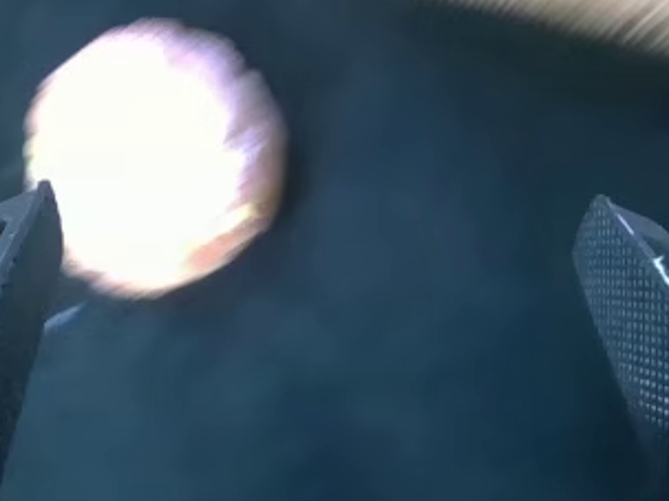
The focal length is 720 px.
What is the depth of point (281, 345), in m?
0.242
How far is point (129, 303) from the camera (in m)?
0.248
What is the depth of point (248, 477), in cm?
24.4
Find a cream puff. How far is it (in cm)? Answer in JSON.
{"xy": [155, 155], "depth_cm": 19.4}
